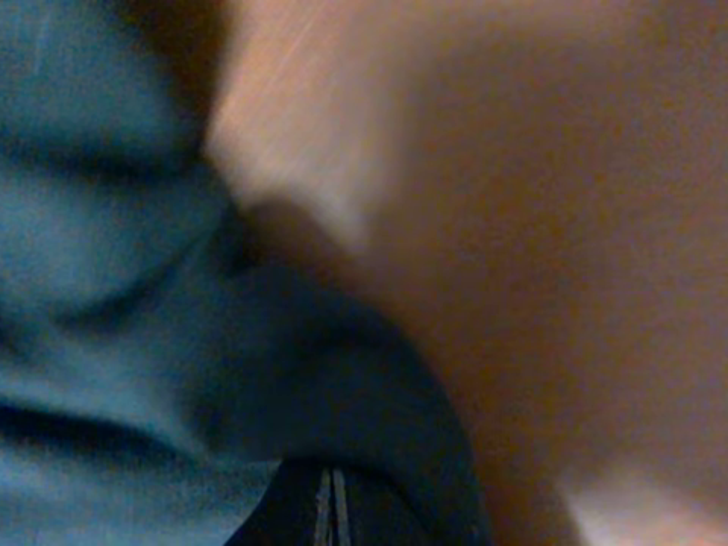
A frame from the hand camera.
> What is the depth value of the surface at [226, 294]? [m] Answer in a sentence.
Along the camera's viewing axis, the surface at [226, 294] is 0.101 m out.
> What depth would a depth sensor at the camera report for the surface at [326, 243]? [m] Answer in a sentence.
The distance between the lens and the surface at [326, 243] is 0.091 m.
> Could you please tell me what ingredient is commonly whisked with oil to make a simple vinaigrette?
Vinegar
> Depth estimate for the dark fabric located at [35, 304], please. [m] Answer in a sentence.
The estimated depth of the dark fabric located at [35, 304] from the camera is 0.111 m.
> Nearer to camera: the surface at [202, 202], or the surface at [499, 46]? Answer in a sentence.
Of the two, the surface at [202, 202] and the surface at [499, 46], the one nearest the camera is the surface at [499, 46].
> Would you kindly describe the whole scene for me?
This is a blurry, dimly lit close-up of dark teal cloth bunched up on the left and along the bottom. A plain brown surface fills the rest of the view, with a few brighter patches of light on it.
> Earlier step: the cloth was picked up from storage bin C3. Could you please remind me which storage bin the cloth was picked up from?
Bin C3
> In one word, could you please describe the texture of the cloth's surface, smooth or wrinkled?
Wrinkled
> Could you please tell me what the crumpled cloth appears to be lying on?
The cloth appears to be lying on a brown surface.
